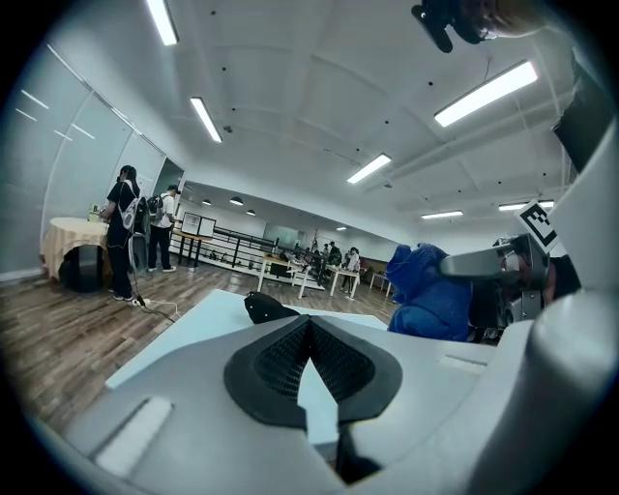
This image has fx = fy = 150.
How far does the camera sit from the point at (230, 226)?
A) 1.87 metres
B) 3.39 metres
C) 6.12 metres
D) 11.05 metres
C)

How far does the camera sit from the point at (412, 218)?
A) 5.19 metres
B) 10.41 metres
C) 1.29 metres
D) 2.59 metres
A)

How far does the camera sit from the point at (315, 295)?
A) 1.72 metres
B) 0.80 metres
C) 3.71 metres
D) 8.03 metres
C)

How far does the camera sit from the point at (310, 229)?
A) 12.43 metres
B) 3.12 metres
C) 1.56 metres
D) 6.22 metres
D)

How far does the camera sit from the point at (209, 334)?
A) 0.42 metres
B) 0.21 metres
A)

